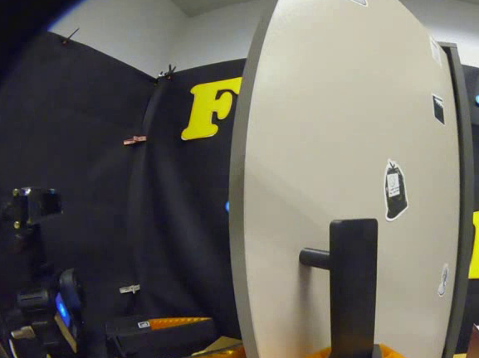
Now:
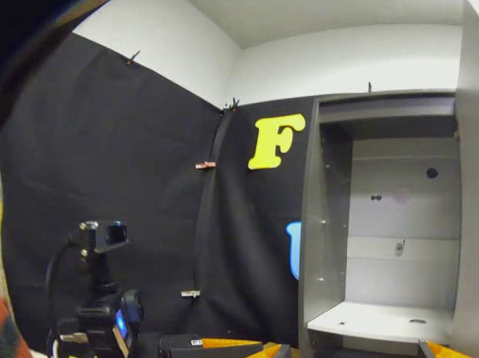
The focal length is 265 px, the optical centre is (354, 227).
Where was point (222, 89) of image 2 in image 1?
[161, 57]
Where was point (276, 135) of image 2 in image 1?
[213, 101]
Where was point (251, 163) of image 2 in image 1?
[185, 134]
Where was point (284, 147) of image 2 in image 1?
[222, 114]
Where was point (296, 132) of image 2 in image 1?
[236, 96]
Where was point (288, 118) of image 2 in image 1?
[228, 82]
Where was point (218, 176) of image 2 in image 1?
[149, 152]
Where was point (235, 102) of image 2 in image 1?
[171, 69]
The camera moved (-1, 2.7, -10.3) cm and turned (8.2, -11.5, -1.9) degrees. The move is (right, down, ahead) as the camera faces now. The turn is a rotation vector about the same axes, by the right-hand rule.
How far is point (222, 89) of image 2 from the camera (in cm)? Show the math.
In image 1: (161, 57)
Lens distortion: too large to triangulate
Depth by eye ≈ 166.8 cm
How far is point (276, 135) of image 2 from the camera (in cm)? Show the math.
In image 1: (213, 101)
Lens distortion: too large to triangulate
Depth by eye ≈ 115.3 cm
